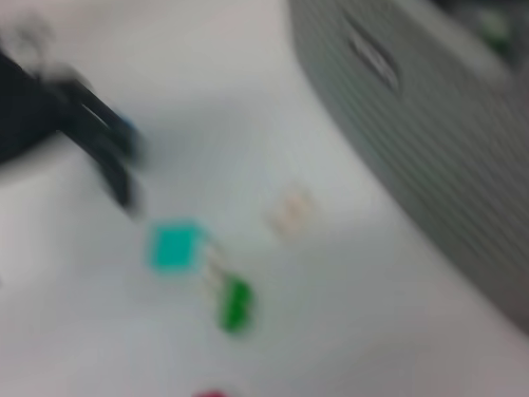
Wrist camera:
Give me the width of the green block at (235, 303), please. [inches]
0.6in
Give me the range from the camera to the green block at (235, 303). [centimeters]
36.9cm
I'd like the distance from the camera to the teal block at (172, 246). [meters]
0.399m
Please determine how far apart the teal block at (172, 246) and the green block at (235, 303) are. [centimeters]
5.9cm
